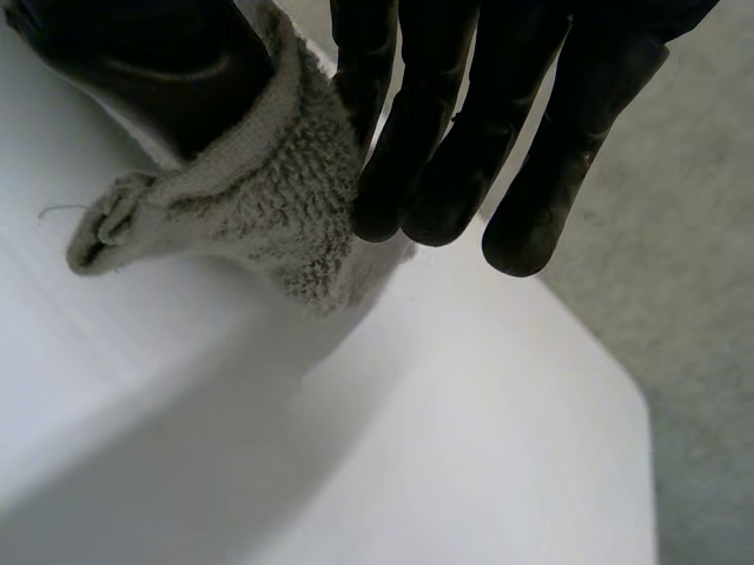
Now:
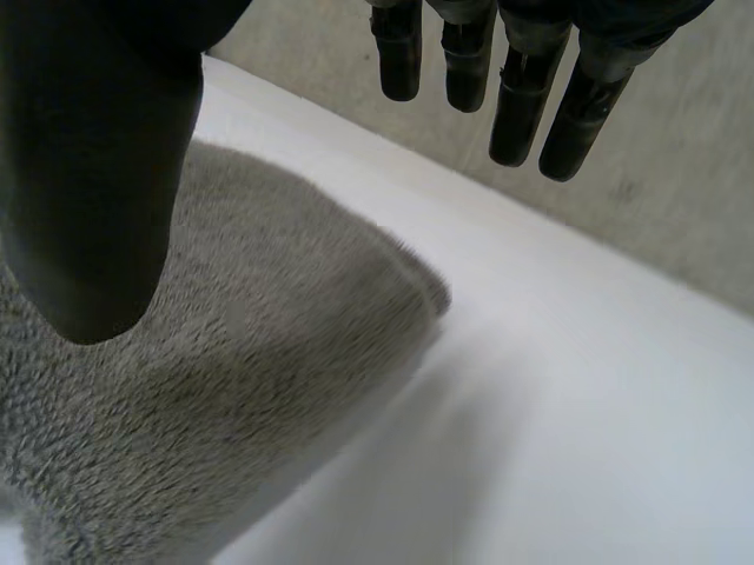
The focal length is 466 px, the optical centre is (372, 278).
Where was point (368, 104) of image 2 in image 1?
out of view
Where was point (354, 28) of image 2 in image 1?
out of view
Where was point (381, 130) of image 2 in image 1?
out of view
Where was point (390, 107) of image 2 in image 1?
out of view
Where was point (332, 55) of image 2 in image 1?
out of view
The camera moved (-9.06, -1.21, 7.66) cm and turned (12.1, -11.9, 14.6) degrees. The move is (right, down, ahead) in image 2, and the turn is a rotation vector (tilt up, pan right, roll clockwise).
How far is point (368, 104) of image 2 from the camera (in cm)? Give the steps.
Same point in image 1: out of view, so can't triangulate
Depth by eye ≈ 73.3 cm
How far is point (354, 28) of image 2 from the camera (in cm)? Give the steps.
Same point in image 1: out of view, so can't triangulate
Depth by eye ≈ 71.1 cm
